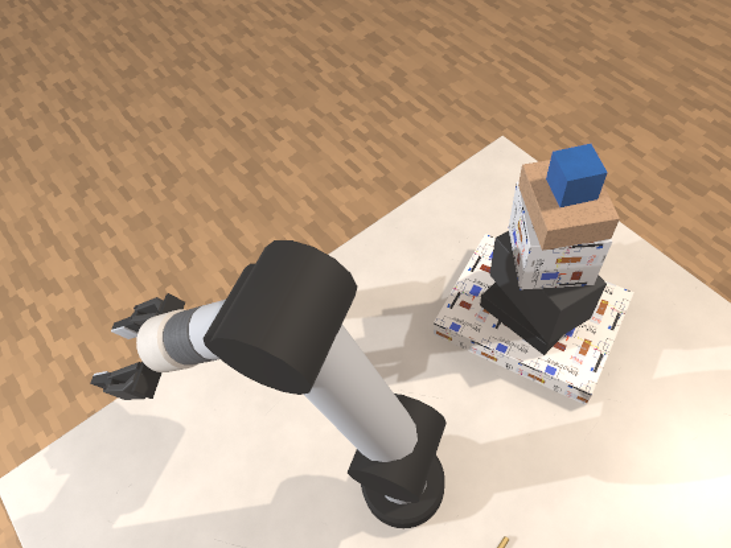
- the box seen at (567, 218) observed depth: 56 cm
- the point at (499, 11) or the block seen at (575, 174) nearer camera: The block seen at (575, 174)
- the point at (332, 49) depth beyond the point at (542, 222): 177 cm
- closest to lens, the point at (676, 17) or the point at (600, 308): The point at (600, 308)
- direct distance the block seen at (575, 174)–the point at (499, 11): 209 cm
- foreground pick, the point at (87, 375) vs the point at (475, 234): The point at (475, 234)
